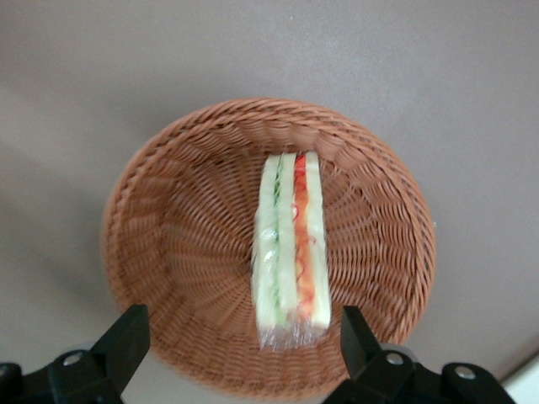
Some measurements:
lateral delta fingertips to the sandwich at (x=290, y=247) 2.6cm to the right
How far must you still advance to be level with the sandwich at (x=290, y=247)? 7.7cm
